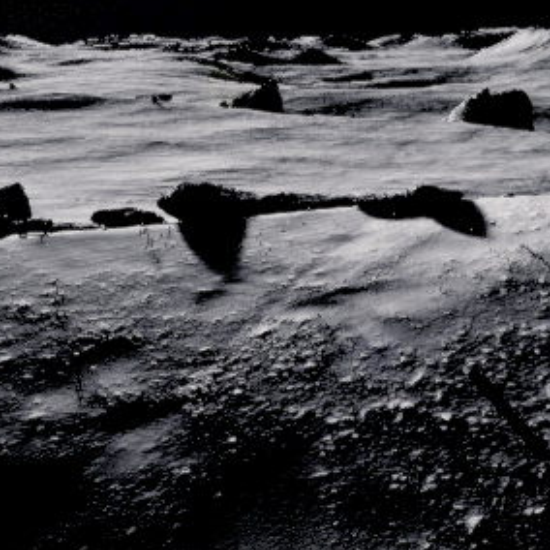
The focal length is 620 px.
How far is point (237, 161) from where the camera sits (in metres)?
64.9

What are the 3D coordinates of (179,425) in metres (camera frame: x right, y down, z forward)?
(-0.71, 1.09, 4.80)

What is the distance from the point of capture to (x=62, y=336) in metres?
6.06

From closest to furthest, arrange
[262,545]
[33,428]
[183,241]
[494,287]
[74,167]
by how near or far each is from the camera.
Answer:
[262,545] < [33,428] < [494,287] < [183,241] < [74,167]

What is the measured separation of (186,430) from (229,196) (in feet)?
17.3

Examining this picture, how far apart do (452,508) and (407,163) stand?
62.0 metres

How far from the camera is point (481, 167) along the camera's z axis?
60.4 m

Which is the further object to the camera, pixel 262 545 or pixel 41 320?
pixel 41 320

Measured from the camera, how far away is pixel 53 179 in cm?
5649

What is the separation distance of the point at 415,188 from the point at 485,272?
7.93 ft

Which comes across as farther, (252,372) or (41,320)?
(41,320)

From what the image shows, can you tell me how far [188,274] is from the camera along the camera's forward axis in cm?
727

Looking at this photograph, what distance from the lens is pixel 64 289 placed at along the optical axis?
22.7 ft

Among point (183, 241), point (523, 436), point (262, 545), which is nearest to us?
point (262, 545)

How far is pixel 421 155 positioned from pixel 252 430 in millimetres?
67142

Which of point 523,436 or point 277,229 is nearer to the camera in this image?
point 523,436

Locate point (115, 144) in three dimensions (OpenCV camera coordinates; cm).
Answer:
(-2047, -1692, 7850)

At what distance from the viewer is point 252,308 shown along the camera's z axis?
651 centimetres

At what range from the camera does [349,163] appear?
63353 mm

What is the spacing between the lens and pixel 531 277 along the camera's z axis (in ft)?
19.9

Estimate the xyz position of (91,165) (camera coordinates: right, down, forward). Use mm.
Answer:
(-19083, -11560, 64205)

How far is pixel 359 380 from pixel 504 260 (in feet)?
8.06

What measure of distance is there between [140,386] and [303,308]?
1.80m
